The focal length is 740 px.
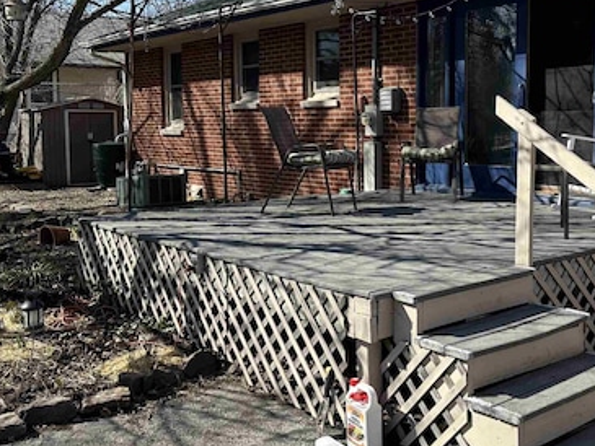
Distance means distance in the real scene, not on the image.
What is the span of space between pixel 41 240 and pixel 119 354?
355 cm

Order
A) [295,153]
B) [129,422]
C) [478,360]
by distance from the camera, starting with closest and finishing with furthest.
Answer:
[478,360]
[129,422]
[295,153]

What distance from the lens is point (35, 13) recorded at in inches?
546

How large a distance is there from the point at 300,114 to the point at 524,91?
3300 mm

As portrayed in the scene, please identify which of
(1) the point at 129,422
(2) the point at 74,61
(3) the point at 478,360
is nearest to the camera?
(3) the point at 478,360

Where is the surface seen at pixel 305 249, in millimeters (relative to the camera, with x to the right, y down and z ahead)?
(53, 160, 4540)

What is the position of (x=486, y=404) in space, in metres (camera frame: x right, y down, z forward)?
(0.72, 0.69, 2.83)

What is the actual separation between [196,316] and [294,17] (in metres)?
5.20

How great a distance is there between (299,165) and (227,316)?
1.96 meters

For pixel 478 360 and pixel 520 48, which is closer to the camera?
pixel 478 360

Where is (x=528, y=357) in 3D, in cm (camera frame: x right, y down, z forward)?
(100, 58, 317)

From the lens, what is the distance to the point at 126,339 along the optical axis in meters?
4.75

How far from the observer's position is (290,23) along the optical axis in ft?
29.5

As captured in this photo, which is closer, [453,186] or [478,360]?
[478,360]

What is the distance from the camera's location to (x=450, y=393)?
302 cm

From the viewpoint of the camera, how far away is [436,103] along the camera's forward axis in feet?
23.9

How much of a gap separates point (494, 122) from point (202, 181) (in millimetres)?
5509

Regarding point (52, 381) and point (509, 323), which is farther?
point (52, 381)

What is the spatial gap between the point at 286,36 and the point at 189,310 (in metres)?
5.29

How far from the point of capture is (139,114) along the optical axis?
42.7ft

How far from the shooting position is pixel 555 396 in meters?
2.91

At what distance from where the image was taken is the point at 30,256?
23.4 feet

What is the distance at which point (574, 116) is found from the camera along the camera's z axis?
6341mm
